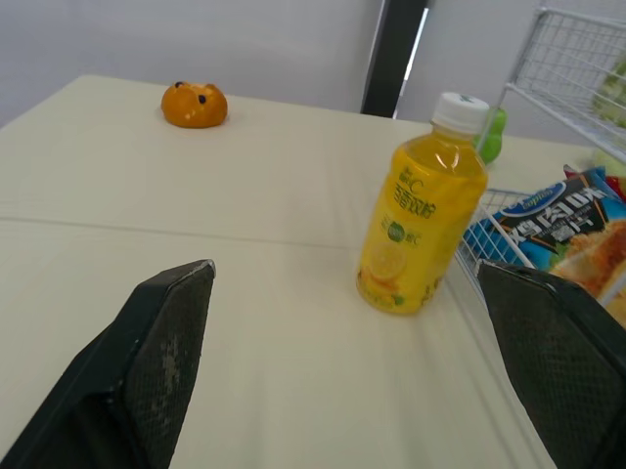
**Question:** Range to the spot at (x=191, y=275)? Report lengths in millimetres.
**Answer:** 86

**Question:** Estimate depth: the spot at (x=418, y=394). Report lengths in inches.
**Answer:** 9.7

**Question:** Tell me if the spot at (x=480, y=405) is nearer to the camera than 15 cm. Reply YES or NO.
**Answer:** NO.

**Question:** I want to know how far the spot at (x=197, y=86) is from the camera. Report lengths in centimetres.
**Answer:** 50.9

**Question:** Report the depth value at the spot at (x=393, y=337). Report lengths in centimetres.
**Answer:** 27.9

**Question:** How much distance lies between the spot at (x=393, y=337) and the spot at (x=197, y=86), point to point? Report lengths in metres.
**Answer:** 0.415

